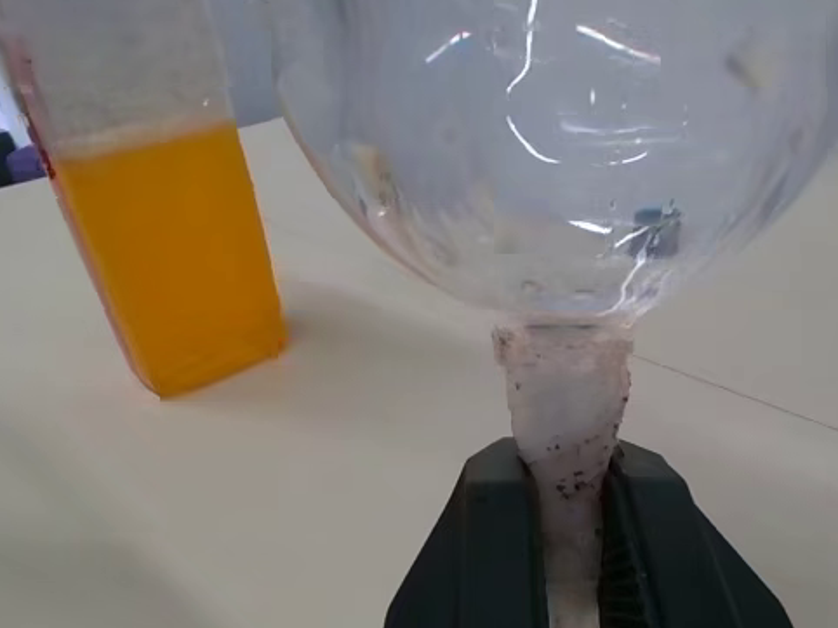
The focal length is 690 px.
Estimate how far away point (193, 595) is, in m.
0.177
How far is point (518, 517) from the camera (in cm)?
7.3
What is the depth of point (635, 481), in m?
0.079
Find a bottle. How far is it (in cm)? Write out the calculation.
Location: (113, 61)
Opposite edges: (57, 193), (235, 127)
Apparent size = √((235 − 57)² + (193 − 127)²) = 190 px
Actual size ≈ 6.1 cm
Distance = focal length × actual size / apparent size = 690 × 6.1 / 190 = 22.2 cm
